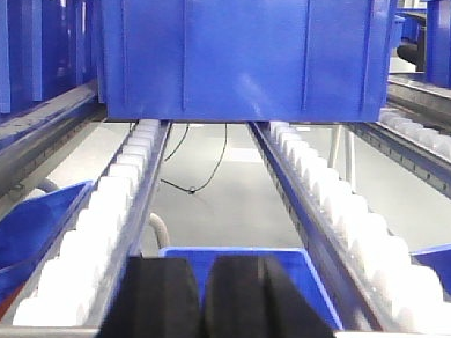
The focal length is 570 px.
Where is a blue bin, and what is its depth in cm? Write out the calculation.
Location: (243, 42)
Endpoints: (101, 40), (389, 42)
Apparent span = √((389 - 101)² + (42 - 40)²) = 288 px
True span ≈ 32.0 cm
Depth = focal length · true span / apparent span = 570 · 32.0 / 288 = 63.3 cm
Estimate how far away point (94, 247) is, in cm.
29.9
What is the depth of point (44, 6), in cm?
66.4
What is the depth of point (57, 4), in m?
0.72
